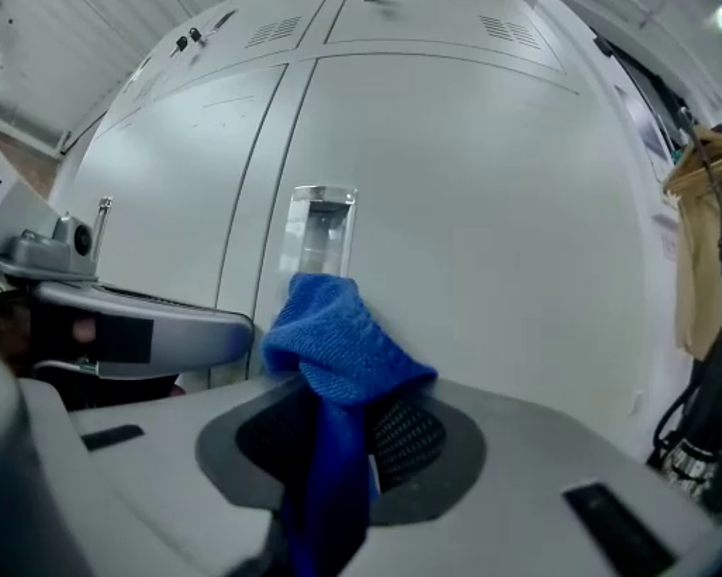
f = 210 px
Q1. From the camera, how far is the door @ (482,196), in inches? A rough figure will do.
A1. Estimated at 5in.

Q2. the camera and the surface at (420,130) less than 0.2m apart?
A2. Yes.

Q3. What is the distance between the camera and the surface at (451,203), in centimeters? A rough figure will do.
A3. Its depth is about 12cm.

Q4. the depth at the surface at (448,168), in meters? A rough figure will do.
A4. About 0.12m.

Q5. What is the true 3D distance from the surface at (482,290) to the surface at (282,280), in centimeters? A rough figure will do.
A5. Roughly 12cm.

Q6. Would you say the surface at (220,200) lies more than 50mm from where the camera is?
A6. Yes.

